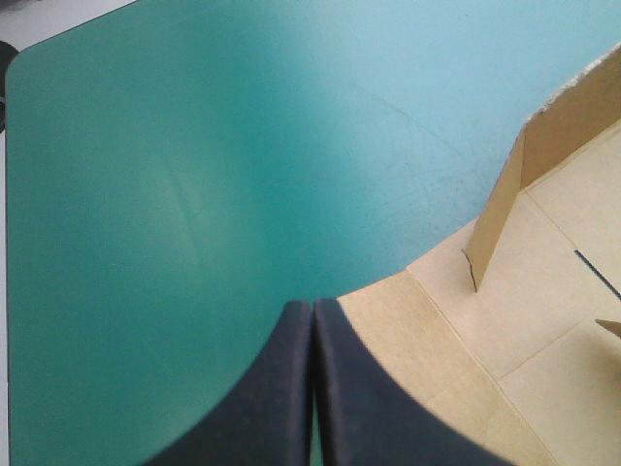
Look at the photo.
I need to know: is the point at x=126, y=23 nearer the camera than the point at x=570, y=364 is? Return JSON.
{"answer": false}
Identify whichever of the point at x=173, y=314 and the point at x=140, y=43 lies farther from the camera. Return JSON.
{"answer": "point at x=140, y=43"}
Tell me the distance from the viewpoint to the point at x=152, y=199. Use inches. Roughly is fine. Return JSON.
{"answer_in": 18}
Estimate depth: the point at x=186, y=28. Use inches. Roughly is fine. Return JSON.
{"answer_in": 20}
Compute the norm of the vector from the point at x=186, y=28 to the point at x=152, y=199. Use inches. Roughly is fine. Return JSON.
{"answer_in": 8}
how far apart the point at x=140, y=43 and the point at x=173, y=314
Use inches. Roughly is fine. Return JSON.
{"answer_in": 12}
